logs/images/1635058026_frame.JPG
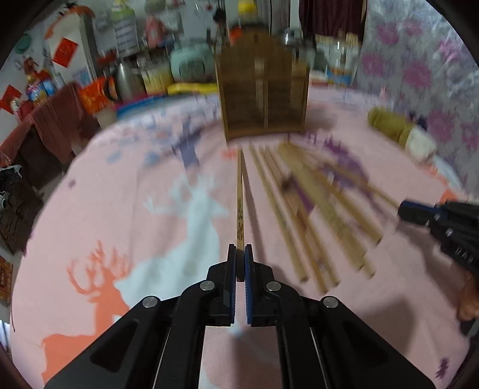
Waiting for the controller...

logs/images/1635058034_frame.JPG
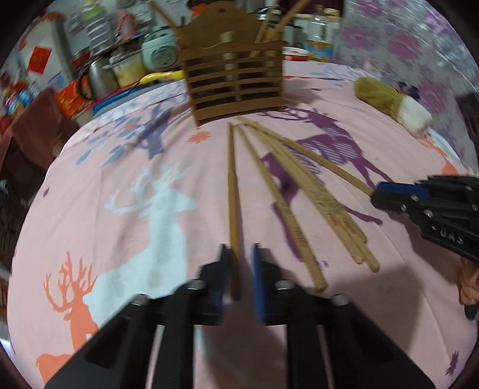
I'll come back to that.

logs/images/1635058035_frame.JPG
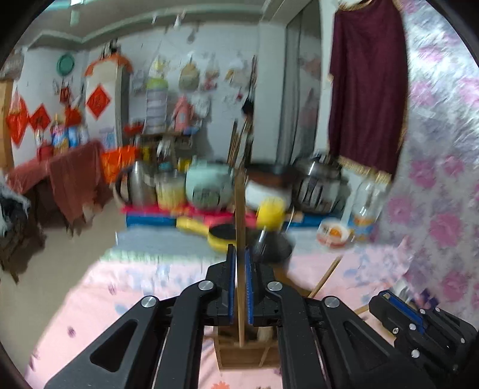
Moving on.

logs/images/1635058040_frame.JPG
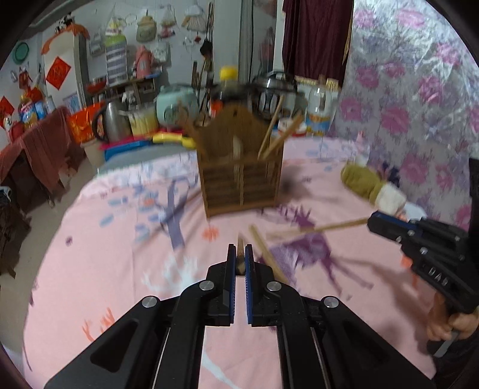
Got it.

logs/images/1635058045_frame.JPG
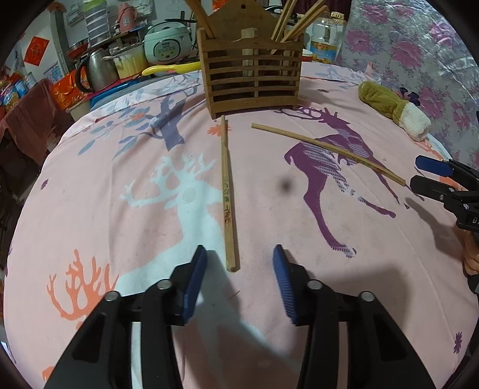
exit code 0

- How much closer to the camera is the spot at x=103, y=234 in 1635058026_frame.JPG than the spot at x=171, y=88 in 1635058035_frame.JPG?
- 1.607m
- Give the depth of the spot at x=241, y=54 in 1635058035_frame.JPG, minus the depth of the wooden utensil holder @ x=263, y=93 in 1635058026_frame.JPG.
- 1.406m
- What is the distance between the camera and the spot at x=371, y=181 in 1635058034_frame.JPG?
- Roughly 0.159m
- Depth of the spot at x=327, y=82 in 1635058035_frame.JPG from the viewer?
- Roughly 0.862m
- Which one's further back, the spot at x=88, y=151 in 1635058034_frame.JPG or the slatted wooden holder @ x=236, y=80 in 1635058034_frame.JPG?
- The spot at x=88, y=151 in 1635058034_frame.JPG
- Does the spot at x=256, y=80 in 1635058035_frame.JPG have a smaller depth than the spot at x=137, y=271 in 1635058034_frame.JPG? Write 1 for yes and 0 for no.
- 0
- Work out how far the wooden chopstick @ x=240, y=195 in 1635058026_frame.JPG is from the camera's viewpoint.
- Roughly 0.201m
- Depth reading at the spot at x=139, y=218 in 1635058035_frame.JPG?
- Roughly 0.759m
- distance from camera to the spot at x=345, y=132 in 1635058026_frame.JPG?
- Roughly 0.307m
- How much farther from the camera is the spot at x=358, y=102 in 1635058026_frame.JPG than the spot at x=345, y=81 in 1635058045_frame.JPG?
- 0.075m
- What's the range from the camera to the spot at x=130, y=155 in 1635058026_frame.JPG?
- Roughly 0.288m
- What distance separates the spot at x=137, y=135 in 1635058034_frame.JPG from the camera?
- Roughly 0.240m
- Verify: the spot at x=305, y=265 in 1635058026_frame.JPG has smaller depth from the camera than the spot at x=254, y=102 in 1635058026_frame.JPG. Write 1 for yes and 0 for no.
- 1
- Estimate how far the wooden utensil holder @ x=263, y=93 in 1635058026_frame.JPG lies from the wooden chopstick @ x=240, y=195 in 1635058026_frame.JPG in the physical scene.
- Roughly 0.168m
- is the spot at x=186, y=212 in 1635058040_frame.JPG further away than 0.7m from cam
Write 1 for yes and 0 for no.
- 0
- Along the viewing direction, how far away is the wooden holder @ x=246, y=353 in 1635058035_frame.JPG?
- Roughly 0.194m
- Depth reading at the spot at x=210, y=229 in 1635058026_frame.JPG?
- Roughly 0.174m
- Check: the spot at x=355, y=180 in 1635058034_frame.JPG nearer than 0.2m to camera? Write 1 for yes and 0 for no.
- 1
